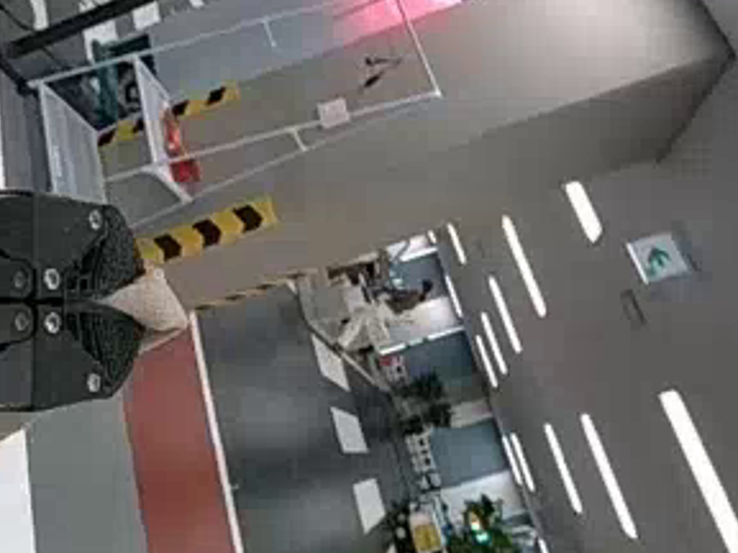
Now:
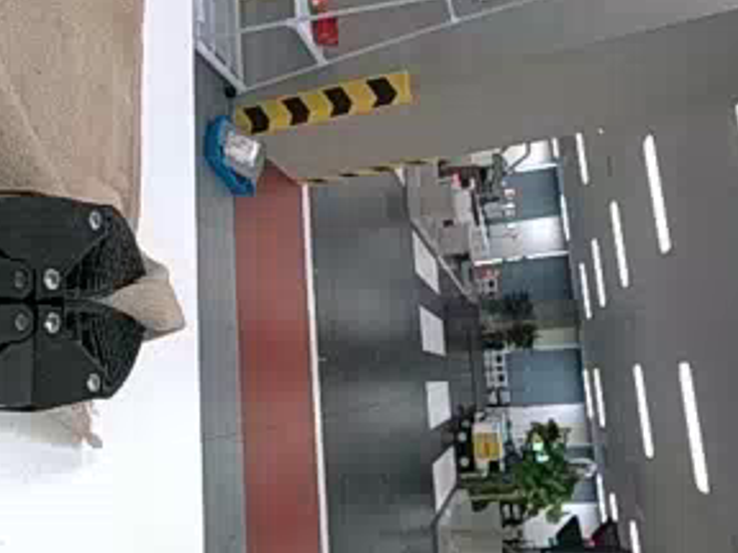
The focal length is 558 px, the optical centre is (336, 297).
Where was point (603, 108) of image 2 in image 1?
[452, 205]
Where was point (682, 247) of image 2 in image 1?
[555, 309]
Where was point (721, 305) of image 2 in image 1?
[600, 357]
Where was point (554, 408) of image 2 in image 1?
[484, 481]
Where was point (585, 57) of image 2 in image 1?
[425, 166]
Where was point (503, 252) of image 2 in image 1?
[404, 337]
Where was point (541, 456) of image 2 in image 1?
[481, 536]
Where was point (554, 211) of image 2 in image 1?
[443, 291]
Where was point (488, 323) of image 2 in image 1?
[403, 409]
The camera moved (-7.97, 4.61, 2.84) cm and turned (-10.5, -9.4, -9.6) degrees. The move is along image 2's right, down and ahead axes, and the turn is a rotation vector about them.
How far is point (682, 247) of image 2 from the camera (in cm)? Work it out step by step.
Same point in image 1: (555, 309)
Lens distortion: small
Without the rotation = (555, 309) rotated by (10.5, 9.4, 9.6) degrees = (674, 251)
Parallax in x = 674 - 682 = -8 px, too small to triangulate
Depth by eye ≈ 530.5 cm
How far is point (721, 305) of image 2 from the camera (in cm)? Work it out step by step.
Same point in image 1: (600, 357)
Lens distortion: small
Without the rotation = (600, 357) rotated by (10.5, 9.4, 9.6) degrees = (712, 311)
Parallax in x = 712 - 721 = -9 px, too small to triangulate
Depth by eye ≈ 446.3 cm
